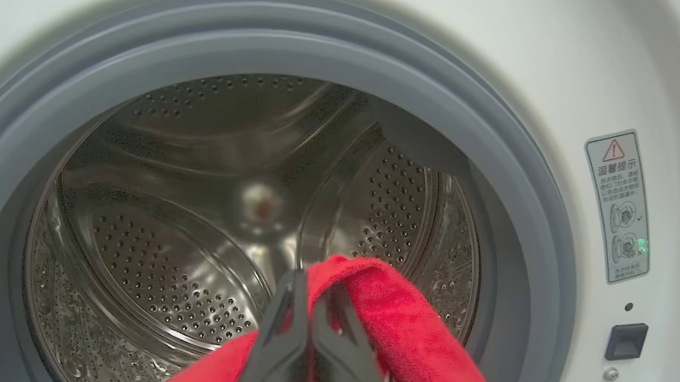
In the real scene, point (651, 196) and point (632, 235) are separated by 2.1 centimeters, point to point.
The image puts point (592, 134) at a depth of 20.0 centimeters.
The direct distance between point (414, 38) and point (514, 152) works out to 6.7 centimeters.
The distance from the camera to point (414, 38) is 18.3 centimeters.
